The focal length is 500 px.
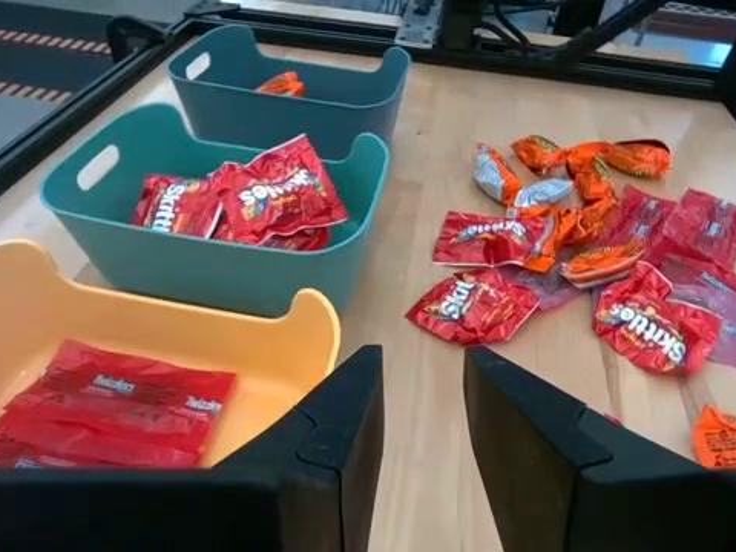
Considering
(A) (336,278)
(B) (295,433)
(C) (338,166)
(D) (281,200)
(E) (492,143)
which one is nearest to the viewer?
(B) (295,433)

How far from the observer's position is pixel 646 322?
0.330 meters

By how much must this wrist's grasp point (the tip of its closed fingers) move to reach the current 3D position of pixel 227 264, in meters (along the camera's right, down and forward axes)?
(-0.095, -0.027, 0.180)

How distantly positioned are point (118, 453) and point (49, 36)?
3064 millimetres

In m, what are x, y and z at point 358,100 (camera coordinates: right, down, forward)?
(-0.010, -0.181, 0.514)

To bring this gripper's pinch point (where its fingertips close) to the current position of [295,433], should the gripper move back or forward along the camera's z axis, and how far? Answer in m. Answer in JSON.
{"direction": "back", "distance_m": 0.042}

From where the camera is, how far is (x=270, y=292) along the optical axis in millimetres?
304

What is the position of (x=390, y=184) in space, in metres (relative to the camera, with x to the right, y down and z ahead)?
(0.021, -0.085, 0.462)

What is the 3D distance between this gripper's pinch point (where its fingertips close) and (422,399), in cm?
20.1

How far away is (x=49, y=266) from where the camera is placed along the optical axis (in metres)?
0.275

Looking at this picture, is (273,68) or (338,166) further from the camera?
(273,68)

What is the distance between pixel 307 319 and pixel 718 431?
0.245 m

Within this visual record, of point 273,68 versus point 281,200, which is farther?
point 273,68

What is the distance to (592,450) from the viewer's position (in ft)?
0.197

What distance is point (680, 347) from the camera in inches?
12.63

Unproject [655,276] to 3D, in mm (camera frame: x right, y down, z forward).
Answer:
(210, 0, 352)

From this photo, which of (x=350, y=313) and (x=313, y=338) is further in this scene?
(x=350, y=313)

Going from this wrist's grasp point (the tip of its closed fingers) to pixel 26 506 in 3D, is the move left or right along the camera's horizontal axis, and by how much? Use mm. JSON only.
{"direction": "left", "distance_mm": 39}

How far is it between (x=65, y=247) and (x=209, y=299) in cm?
14.2

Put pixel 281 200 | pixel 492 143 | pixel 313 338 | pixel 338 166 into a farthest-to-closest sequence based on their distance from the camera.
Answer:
pixel 492 143, pixel 338 166, pixel 281 200, pixel 313 338

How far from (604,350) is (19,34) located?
3.208m

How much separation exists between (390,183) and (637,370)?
260 mm

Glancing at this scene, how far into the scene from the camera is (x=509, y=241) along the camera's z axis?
379mm

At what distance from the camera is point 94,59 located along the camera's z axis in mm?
2410

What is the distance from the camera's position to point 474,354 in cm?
10.0

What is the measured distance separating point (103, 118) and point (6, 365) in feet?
1.064

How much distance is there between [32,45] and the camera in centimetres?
248.6
